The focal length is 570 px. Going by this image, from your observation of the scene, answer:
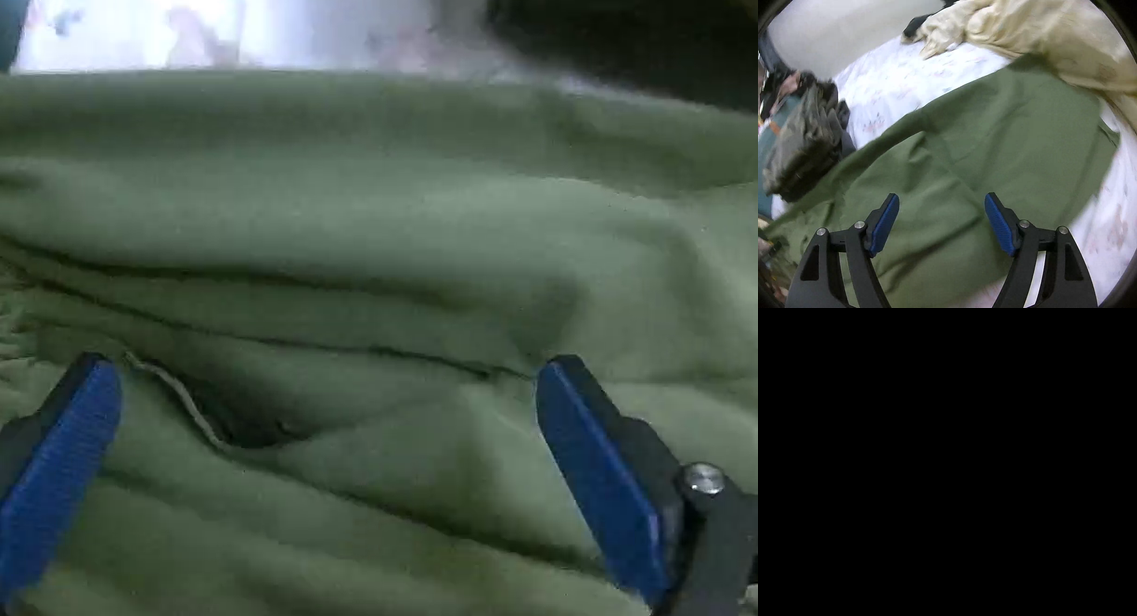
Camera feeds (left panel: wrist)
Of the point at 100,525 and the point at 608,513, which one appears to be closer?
the point at 608,513

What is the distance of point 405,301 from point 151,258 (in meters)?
0.06

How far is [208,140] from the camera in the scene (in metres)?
0.12

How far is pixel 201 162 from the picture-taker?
0.12 m

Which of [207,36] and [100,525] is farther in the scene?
[207,36]

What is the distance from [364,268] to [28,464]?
0.08m

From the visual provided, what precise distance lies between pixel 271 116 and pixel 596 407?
9.2 cm

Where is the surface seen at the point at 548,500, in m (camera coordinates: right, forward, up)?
(0.038, 0.119, -0.044)

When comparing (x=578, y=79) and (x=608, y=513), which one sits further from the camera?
(x=578, y=79)

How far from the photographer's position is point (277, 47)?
0.643 ft

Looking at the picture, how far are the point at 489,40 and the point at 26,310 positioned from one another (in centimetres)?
18.7

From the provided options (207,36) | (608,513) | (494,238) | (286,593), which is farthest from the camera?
(207,36)

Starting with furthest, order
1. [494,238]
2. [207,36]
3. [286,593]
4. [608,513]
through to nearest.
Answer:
1. [207,36]
2. [494,238]
3. [286,593]
4. [608,513]

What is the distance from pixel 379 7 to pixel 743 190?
0.15 metres

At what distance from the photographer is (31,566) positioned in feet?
0.23

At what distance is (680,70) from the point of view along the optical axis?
0.19 m

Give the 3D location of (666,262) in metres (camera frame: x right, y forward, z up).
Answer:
(0.076, 0.137, 0.009)

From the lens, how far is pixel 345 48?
19.9 cm

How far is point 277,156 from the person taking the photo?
0.412 ft

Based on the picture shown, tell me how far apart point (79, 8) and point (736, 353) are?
0.26 meters

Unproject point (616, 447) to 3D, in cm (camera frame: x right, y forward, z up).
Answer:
(3.9, 8.7, -2.4)

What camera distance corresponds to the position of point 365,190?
0.13m

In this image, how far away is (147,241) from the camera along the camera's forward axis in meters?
0.12
